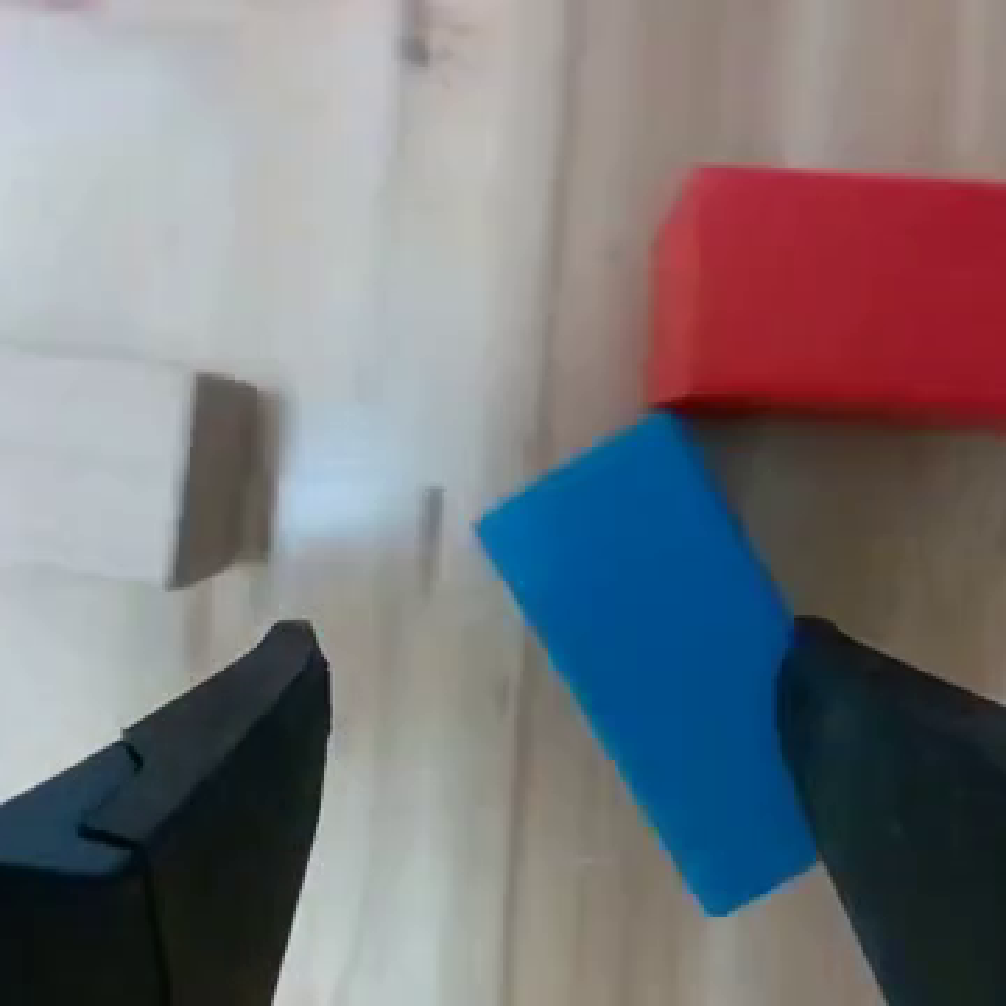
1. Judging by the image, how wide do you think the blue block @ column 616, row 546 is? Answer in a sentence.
The breadth of the blue block @ column 616, row 546 is about 2.8 cm.
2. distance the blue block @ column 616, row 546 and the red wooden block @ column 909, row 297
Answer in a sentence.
The distance separating the blue block @ column 616, row 546 and the red wooden block @ column 909, row 297 is roughly 4.8 cm.
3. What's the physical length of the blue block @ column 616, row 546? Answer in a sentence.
The longest side of the blue block @ column 616, row 546 is approximately 5.7 cm.
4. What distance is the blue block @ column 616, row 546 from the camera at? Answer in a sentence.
The camera depth at the blue block @ column 616, row 546 is 11.1 cm.
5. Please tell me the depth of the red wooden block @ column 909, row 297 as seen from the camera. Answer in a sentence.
From where the picture was taken, the red wooden block @ column 909, row 297 is about 11.2 cm away.
